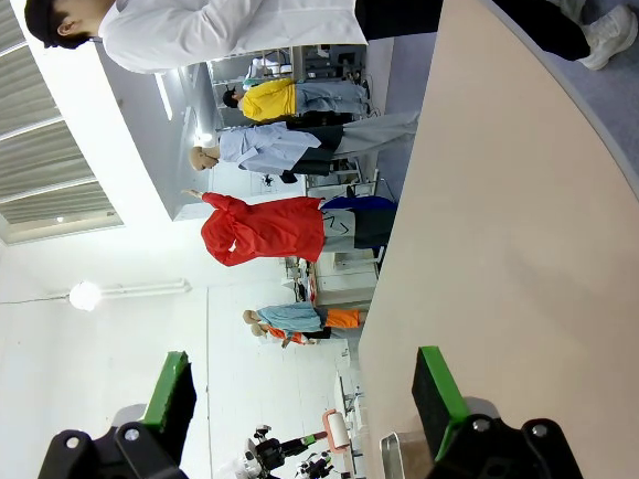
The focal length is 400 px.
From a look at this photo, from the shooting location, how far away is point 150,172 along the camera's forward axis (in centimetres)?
362.5

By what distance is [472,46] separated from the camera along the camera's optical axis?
33.2cm

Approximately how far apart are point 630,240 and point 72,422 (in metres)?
5.95

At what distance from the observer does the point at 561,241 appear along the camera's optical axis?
0.25 metres

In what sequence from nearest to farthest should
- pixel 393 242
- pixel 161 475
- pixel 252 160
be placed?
1. pixel 161 475
2. pixel 393 242
3. pixel 252 160

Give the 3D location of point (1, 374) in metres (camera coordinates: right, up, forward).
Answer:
(-3.878, -1.617, 3.553)

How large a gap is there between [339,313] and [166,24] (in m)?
4.39

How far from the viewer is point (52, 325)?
15.964 feet

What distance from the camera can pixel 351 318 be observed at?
15.988 ft

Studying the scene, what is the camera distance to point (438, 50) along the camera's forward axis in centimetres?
41.2

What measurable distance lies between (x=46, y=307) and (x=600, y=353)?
630.3 cm

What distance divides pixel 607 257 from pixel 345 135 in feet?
8.14

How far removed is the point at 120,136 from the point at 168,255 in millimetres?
2352

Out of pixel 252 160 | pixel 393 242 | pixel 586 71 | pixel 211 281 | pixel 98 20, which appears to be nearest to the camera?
pixel 393 242

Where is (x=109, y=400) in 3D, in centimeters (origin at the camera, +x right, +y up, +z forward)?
(-285.8, -217.5, 461.1)

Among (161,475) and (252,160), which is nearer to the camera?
(161,475)

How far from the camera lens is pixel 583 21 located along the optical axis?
3.255ft

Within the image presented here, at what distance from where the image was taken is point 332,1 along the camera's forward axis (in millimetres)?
800

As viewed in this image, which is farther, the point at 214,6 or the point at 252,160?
the point at 252,160

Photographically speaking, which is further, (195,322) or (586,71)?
(195,322)

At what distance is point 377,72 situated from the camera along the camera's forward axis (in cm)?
385.1

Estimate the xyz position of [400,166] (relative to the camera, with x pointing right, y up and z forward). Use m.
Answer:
(0.727, 0.664, 3.515)

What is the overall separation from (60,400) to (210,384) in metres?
2.26
